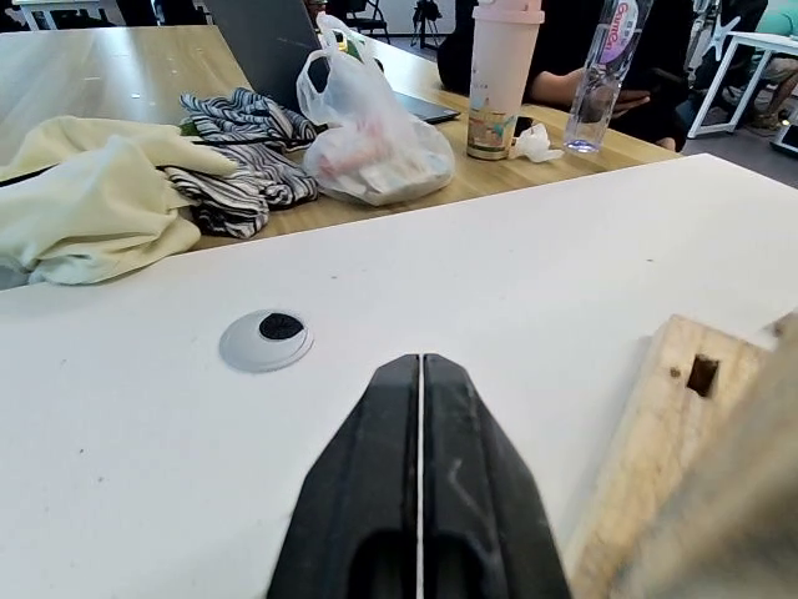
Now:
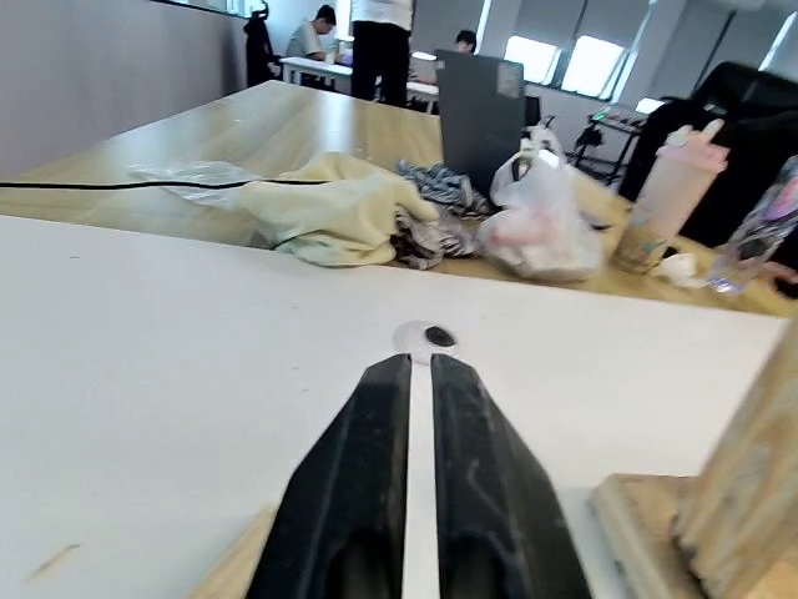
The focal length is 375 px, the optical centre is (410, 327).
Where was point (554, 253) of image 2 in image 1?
[397, 168]
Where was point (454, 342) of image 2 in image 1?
[302, 326]
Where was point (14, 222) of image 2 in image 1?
out of view
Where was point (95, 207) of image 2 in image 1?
out of view
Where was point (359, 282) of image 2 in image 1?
[155, 288]
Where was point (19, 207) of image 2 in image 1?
out of view
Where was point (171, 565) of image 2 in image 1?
out of view
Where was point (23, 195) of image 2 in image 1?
out of view
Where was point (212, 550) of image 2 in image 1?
out of view
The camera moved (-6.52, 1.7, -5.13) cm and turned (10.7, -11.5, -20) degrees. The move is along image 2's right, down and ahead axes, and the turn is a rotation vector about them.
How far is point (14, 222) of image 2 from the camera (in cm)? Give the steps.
In image 1: out of view, so can't triangulate
Depth: about 31.8 cm
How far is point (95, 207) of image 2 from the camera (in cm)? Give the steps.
In image 1: out of view, so can't triangulate
Depth: about 37.4 cm
